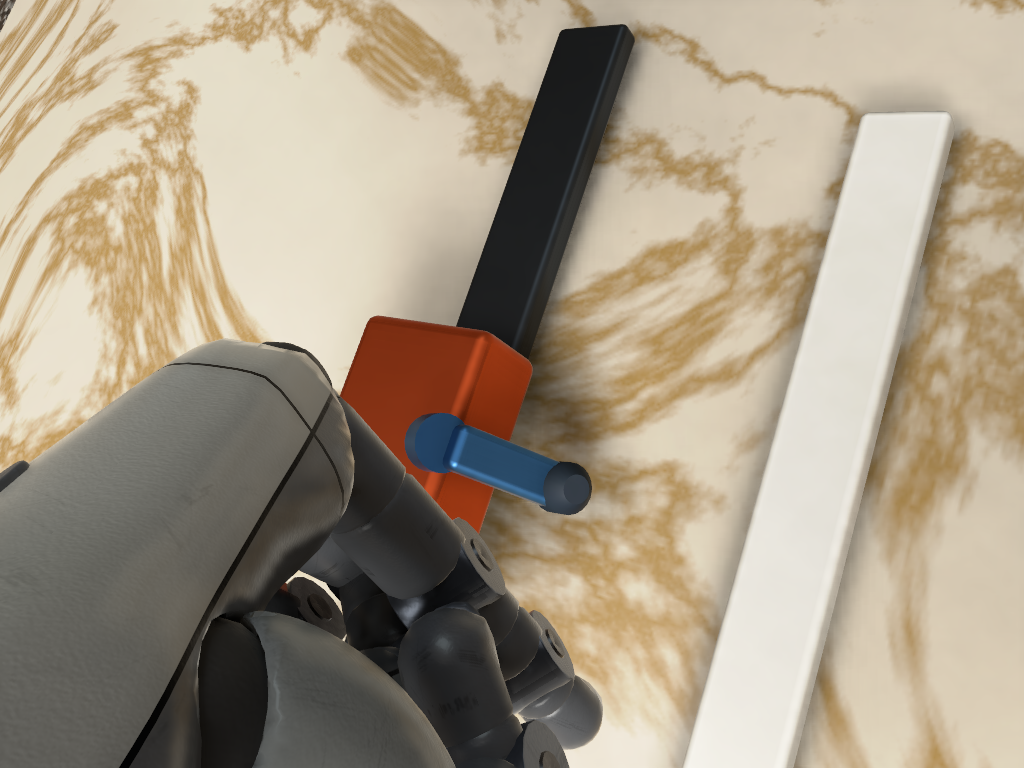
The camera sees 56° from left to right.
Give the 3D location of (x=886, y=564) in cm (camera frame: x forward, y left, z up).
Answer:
(28.8, -11.3, -5.4)

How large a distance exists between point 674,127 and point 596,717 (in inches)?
10.62

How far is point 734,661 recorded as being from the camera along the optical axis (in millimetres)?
290

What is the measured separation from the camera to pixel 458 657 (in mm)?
145

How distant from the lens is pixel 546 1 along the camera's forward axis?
45.3cm

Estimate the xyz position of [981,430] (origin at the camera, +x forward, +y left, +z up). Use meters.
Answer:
(0.287, -0.141, -0.014)

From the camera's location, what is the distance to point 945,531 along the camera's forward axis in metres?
0.28

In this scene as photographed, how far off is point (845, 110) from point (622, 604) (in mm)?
196

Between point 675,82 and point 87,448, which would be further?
point 675,82

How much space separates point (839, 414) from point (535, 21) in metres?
0.25

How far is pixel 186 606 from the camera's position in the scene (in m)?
0.09

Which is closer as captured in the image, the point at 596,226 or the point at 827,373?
the point at 827,373

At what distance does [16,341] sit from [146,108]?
0.557ft

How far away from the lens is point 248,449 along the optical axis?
0.11m

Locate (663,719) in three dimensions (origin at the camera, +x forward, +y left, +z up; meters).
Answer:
(0.307, -0.049, -0.108)

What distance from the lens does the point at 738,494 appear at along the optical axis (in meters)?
0.32

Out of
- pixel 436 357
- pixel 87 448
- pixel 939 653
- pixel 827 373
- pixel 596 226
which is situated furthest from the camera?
pixel 596 226

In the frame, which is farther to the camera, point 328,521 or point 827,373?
point 827,373

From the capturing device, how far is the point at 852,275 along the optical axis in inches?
12.32

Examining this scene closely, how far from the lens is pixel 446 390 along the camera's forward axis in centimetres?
33.6

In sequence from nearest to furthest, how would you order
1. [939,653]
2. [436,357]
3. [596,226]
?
[939,653], [436,357], [596,226]

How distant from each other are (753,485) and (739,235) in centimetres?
9.6

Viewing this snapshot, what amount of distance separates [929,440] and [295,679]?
0.25 metres
